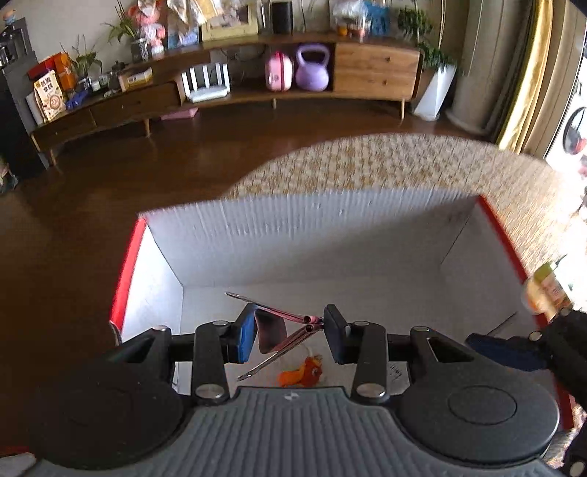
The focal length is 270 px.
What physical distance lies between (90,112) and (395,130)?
182.1 centimetres

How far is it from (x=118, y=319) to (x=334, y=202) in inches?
6.51

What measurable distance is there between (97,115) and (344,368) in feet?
5.837

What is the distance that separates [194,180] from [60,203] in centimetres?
87.9

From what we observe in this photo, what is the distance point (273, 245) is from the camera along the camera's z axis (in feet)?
0.739

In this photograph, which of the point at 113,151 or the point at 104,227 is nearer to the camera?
the point at 104,227

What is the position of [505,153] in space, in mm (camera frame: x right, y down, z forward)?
(472, -199, 442)

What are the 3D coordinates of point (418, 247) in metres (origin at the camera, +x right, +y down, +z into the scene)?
(0.120, 0.003, 0.240)

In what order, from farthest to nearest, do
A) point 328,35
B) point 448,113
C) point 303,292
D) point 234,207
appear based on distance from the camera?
point 448,113
point 328,35
point 303,292
point 234,207

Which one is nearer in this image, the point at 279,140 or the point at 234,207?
the point at 234,207

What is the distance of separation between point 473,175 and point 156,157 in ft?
4.714

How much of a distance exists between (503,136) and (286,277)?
5.837 feet

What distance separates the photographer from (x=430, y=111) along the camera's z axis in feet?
4.805

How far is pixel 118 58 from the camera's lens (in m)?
1.186

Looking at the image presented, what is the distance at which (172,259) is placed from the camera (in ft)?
0.749

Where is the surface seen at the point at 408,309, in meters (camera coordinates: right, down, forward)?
(0.113, 0.063, 0.243)

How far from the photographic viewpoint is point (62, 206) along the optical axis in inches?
44.59

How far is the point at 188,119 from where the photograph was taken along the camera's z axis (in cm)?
153.8

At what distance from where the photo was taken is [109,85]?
3.696 feet

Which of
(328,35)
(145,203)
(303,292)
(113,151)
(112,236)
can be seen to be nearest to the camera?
(303,292)

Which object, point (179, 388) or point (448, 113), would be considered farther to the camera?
point (448, 113)

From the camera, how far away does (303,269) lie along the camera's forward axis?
25.2cm

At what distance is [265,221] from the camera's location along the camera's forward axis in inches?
8.04
